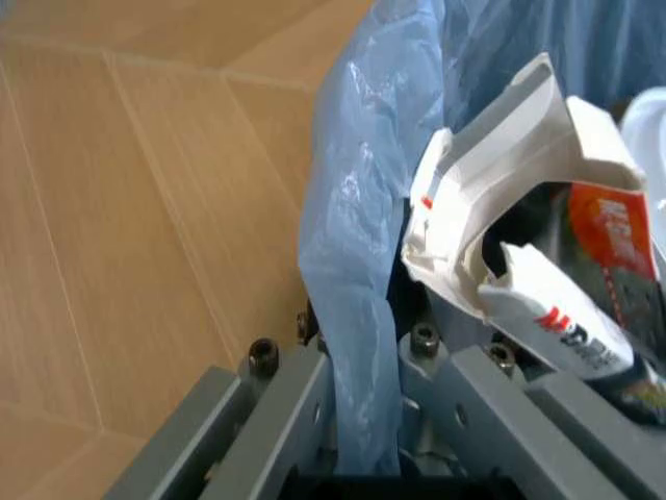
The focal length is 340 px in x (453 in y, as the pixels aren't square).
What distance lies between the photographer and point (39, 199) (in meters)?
0.46

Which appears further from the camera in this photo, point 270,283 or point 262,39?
point 262,39

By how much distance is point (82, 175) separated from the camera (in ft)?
1.56

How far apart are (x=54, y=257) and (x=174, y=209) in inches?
6.03

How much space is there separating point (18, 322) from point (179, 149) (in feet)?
0.82

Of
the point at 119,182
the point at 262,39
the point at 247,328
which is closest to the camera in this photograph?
the point at 247,328

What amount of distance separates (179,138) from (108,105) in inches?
5.17

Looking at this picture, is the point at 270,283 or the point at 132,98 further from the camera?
the point at 132,98

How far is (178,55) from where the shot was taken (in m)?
0.55

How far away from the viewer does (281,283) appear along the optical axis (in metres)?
0.41

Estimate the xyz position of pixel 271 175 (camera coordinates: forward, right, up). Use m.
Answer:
(0.471, -0.085, 0.081)

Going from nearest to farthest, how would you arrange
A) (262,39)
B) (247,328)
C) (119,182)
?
(247,328) → (119,182) → (262,39)

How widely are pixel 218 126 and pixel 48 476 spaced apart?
1.216 feet

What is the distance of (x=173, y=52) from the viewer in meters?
0.56

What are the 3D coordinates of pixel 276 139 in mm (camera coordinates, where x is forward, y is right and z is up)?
(493, -81, 124)

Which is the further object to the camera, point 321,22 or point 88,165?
point 321,22

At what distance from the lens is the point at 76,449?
1.141 feet

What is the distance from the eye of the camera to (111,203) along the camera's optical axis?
458 mm

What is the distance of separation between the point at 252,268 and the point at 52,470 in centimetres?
25.3

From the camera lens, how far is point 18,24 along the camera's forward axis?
0.58 meters

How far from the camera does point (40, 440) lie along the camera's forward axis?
0.35 m

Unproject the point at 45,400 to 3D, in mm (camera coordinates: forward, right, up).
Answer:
(366, -314, -121)

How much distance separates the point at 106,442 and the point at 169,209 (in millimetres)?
218
